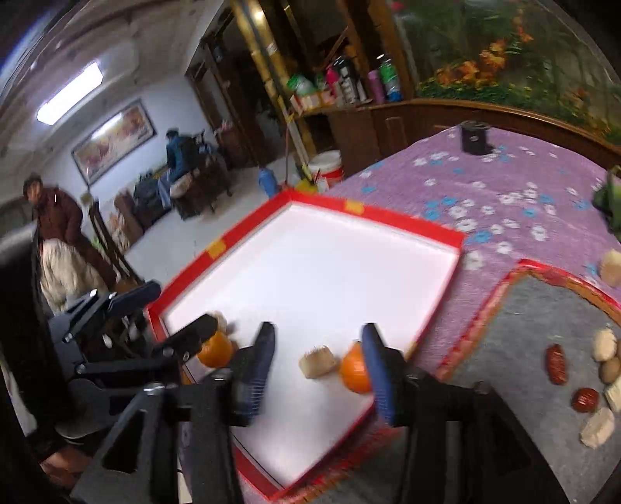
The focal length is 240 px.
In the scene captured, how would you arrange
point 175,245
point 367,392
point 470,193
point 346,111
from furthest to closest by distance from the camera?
point 175,245, point 346,111, point 470,193, point 367,392

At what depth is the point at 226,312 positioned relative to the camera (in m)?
0.24

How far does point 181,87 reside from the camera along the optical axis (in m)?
3.24

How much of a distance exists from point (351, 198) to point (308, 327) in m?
0.22

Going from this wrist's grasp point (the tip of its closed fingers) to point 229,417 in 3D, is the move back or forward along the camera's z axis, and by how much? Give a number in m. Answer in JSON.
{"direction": "back", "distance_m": 0.068}

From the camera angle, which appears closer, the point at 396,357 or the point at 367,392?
the point at 396,357

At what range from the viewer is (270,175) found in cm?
206.4

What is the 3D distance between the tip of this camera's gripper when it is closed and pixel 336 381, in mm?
55

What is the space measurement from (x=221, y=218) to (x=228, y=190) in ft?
2.32

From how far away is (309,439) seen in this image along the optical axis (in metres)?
0.13

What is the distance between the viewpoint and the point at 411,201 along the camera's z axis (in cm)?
29.8

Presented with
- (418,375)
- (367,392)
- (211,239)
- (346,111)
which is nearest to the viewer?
(418,375)

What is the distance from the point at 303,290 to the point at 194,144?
3.00 meters

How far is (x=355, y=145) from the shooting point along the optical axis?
1475 millimetres

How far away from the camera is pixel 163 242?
2.70 metres

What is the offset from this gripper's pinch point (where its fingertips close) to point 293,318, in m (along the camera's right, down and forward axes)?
(-0.022, 0.010, 0.079)

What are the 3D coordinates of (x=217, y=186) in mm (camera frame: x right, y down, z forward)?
(-1328, -1079, 2878)

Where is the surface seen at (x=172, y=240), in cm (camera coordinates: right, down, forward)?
(-183.4, -34.3, 262.2)

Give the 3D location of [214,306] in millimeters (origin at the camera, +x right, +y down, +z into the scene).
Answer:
(-115, 43, 247)

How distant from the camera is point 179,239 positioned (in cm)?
255.0

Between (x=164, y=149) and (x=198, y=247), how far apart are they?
3.16 m

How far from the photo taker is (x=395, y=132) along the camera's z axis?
1234 mm

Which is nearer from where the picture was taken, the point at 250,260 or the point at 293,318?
the point at 293,318

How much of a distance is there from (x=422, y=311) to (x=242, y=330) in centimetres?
16.1

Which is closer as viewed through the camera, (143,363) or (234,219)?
(143,363)

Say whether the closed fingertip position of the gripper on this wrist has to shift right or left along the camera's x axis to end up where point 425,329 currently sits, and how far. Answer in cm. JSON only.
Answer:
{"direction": "right", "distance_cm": 7.4}

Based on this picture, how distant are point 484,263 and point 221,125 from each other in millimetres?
4913
